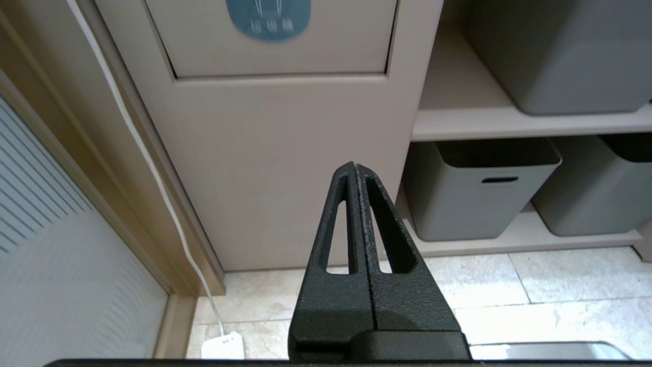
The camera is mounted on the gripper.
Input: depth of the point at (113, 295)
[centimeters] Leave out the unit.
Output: 53.3
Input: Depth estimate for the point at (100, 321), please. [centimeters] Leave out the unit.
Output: 49.2
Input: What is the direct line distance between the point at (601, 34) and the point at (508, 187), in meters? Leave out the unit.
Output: 0.328
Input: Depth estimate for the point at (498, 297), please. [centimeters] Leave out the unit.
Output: 83.4
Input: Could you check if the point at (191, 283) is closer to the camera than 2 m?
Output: Yes
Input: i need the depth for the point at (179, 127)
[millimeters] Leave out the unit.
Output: 511
